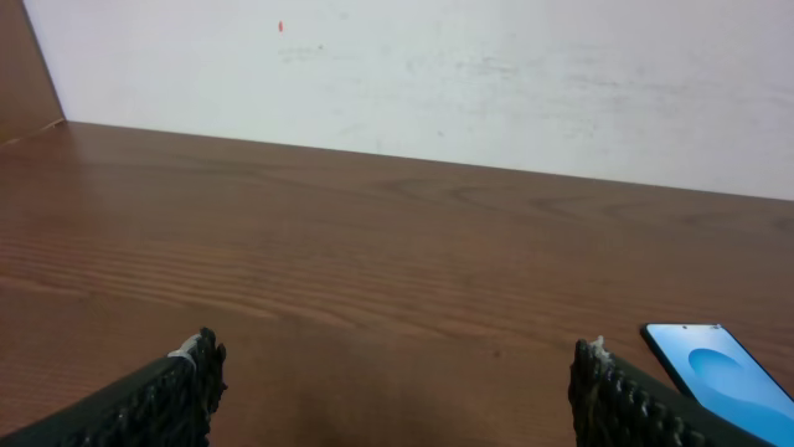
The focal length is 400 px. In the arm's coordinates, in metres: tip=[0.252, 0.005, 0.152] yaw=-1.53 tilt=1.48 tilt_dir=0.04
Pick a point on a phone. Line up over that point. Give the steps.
Phone: at (715, 371)
Going straight down, the gripper lands: below the image
Gap right in the image ≈ 0.255 m
Gap up in the image ≈ 0.138 m
Image right, in the arm's axes = (cos(yaw), sin(yaw)) = (cos(-1.53), sin(-1.53)) = (0.041, -0.999)
Image up, in the arm's axes = (-sin(yaw), cos(yaw)) = (0.999, 0.041)
Move = gap right × image right + gap up × image up = 0.255 × (0.041, -0.999) + 0.138 × (0.999, 0.041) = (0.148, -0.249) m
Goal = tip + move = (0.252, 0.005) + (0.148, -0.249) = (0.400, -0.244) m
Distance to move = √(0.148² + (-0.249)²) = 0.290 m
Lined up already (within 0.02 m)? 0.290 ≥ 0.02, so no
